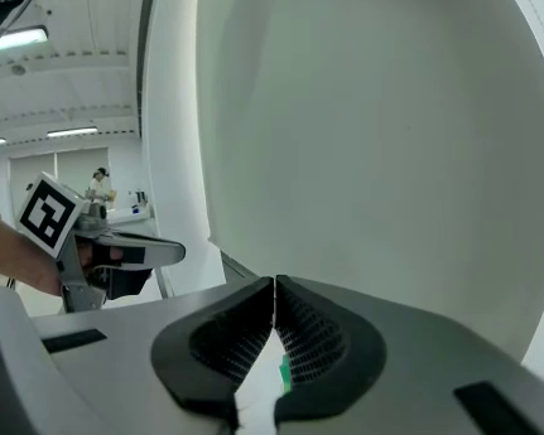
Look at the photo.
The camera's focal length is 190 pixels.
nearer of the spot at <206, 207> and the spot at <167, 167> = The spot at <167, 167>.
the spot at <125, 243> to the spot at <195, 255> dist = 554 mm.
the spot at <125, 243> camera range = 167 mm.
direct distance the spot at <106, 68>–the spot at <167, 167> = 2612 mm.
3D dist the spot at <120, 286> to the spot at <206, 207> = 502 mm.
